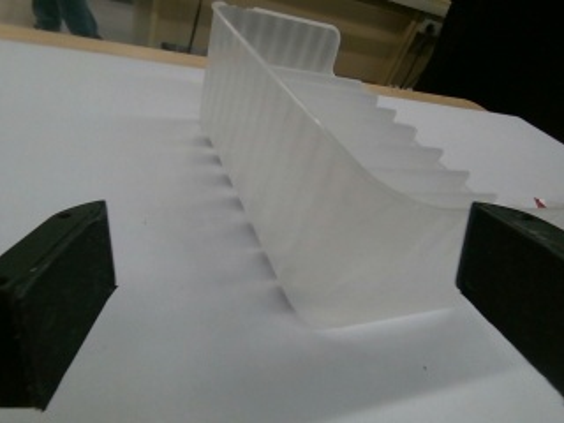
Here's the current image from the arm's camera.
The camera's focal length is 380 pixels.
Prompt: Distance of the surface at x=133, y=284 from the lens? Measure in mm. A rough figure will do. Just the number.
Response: 177

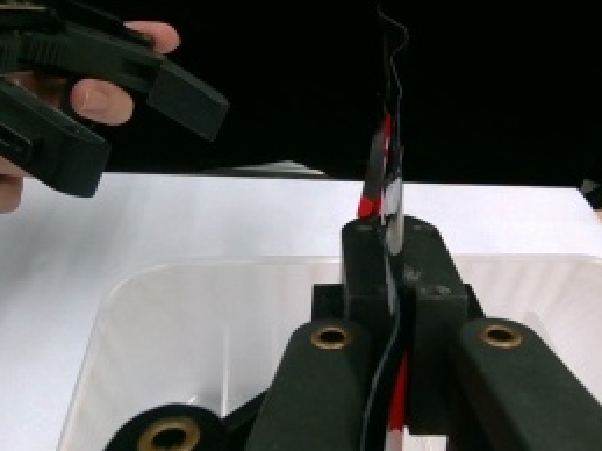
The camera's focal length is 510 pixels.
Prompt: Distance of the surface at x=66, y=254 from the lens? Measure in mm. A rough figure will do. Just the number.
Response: 345

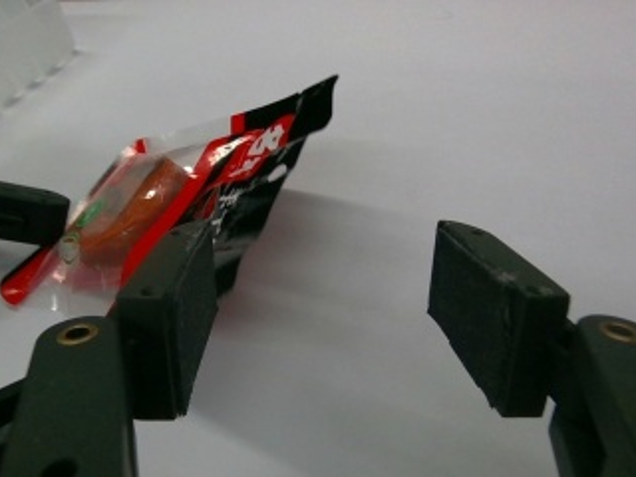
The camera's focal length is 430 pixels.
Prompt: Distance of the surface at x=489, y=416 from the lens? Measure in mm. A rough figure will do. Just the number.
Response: 139

